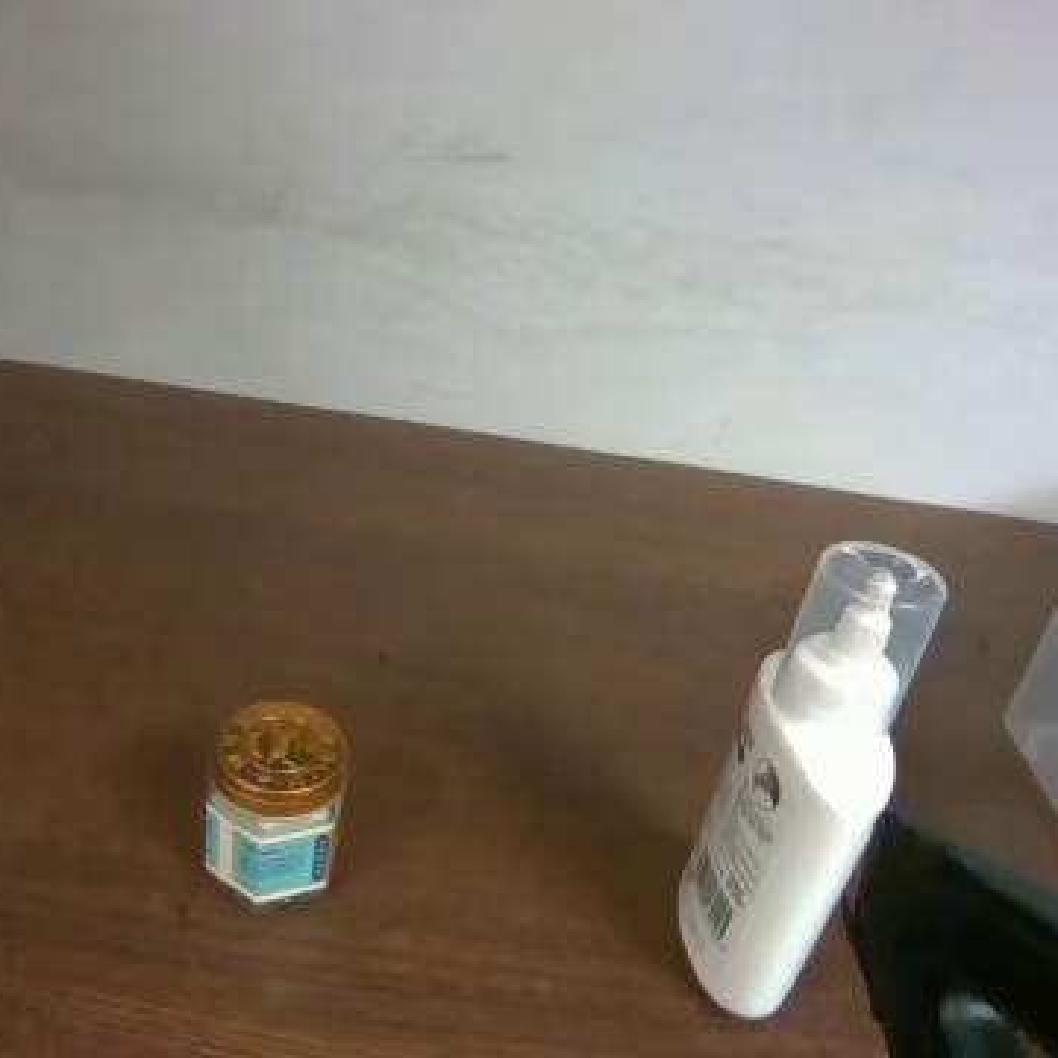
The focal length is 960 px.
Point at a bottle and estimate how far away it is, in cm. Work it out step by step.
Pixel: (803, 792)
Edge pixels: (732, 751), (883, 807)
Size in pixels = sqrt((883 - 732)**2 + (807 - 751)**2) = 161 px
Real size ~ 4.0 cm
Distance from the camera = focal length * real size / size in pixels = 960 * 4.0 / 161 = 23.9 cm
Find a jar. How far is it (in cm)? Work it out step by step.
Pixel: (274, 794)
Edge pixels: (258, 904), (290, 704)
Size in pixels = sqrt((290 - 258)**2 + (904 - 704)**2) = 203 px
Real size ~ 6.0 cm
Distance from the camera = focal length * real size / size in pixels = 960 * 6.0 / 203 = 28.4 cm
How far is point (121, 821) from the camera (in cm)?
31.5
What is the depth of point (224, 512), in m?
0.51
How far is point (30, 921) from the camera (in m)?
0.28
